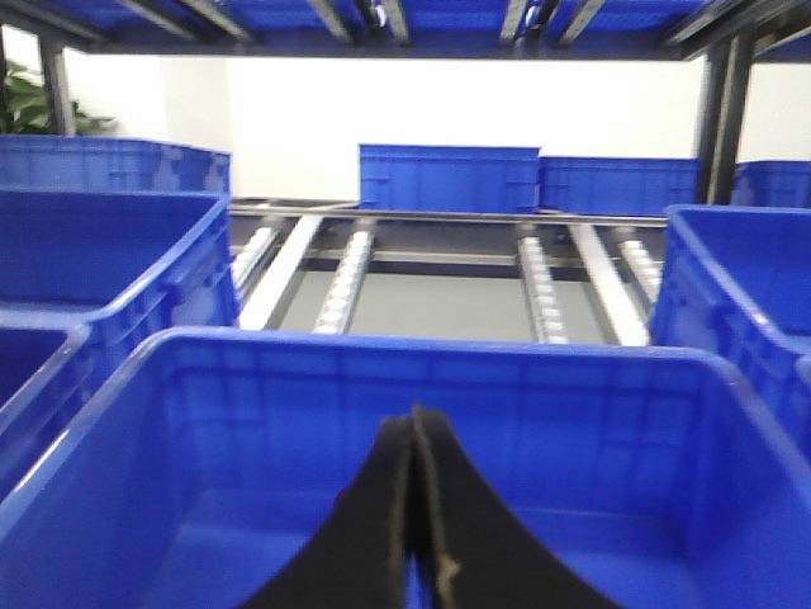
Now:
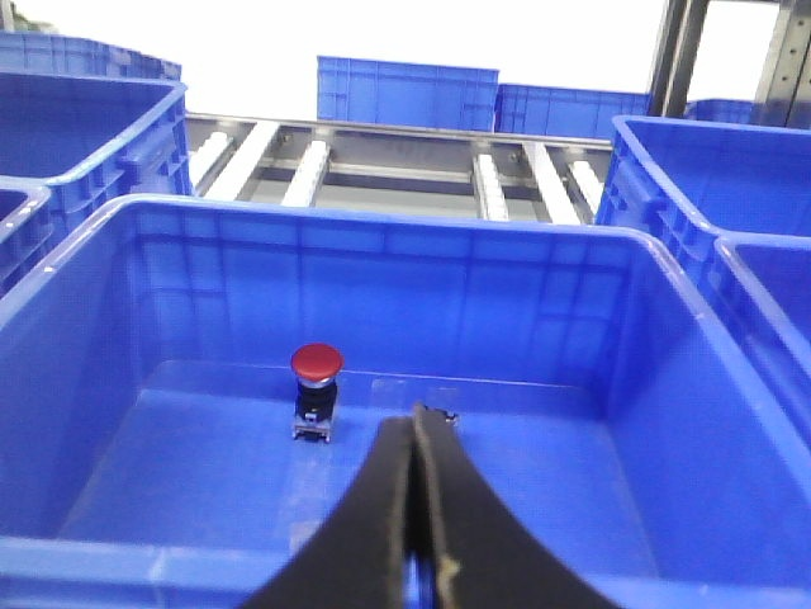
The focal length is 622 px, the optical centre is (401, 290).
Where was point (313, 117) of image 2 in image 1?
[356, 200]
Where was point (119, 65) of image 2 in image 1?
[171, 160]
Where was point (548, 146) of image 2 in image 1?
[595, 226]
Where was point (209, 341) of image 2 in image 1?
[250, 472]
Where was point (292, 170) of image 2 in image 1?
[336, 260]
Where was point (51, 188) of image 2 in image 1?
[92, 324]
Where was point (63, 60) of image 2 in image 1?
[119, 161]
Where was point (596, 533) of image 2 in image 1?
out of view
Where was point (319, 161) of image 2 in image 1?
[363, 252]
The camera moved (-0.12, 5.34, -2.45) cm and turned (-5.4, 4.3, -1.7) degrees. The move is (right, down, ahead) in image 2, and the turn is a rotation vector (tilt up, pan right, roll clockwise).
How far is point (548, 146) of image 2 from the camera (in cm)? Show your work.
Same point in image 1: (595, 226)
Lens distortion: small
Without the rotation = (595, 226) rotated by (5.4, -4.3, 1.7) degrees = (550, 173)
Disparity in y = 173 - 146 = 27 px
Pixels from centre = 173 - 290 = -117 px
Depth = (focal length · move down - pixels from centre · move ahead) / disparity = (622 · 5.34 - (-117) · (-2.45)) / 27 = (3321.48 - 286.65) / 27 = 3034.83 / 27 = 112.4 cm
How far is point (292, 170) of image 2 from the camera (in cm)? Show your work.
Same point in image 1: (336, 260)
Lens distortion: small
Without the rotation = (336, 260) rotated by (5.4, -4.3, 1.7) degrees = (289, 197)
Disparity in y = 197 - 170 = 27 px
Pixels from centre = 197 - 290 = -93 px
Depth = (focal length · move down - pixels from centre · move ahead) / disparity = (622 · 5.34 - (-93) · (-2.45)) / 27 = (3321.48 - 227.85) / 27 = 3093.63 / 27 = 114.6 cm
